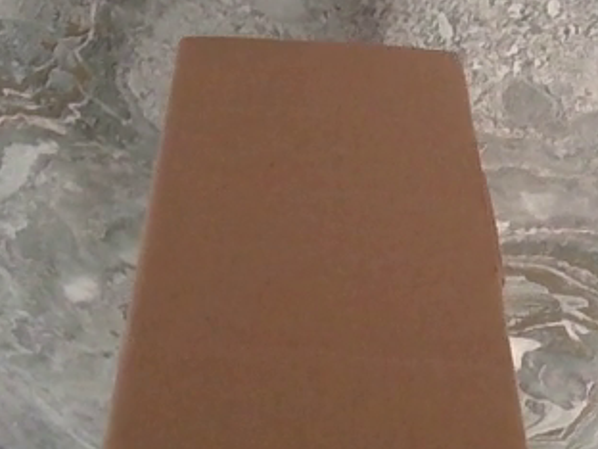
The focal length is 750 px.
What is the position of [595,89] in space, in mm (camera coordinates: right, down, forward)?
(55, -25, 137)

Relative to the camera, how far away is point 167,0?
0.536ft

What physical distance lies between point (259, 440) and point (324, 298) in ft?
0.054

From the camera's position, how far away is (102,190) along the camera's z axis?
242 millimetres

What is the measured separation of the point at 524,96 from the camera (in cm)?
14.5

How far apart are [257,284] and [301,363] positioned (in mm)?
10

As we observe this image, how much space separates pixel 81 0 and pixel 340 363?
0.131 metres

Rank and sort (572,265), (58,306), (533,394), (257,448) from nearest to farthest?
1. (257,448)
2. (572,265)
3. (533,394)
4. (58,306)

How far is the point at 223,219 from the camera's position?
85mm

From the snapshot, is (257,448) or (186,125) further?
(186,125)

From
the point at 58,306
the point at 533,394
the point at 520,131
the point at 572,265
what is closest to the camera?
the point at 520,131

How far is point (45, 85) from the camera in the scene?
8.17 inches

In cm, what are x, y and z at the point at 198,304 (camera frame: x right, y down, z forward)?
(-1.1, 0.8, 7.9)

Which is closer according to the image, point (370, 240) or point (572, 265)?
point (370, 240)

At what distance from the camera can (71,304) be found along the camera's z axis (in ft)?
1.096

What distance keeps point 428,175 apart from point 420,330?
2.0cm

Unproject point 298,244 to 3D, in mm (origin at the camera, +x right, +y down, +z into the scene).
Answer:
(0, 2, 83)

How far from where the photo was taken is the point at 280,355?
0.250ft

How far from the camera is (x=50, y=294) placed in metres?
0.333

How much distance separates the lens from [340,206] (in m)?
0.086

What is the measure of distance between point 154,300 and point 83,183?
0.569 feet

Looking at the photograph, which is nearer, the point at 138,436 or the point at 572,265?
the point at 138,436

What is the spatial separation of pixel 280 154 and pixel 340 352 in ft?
0.086
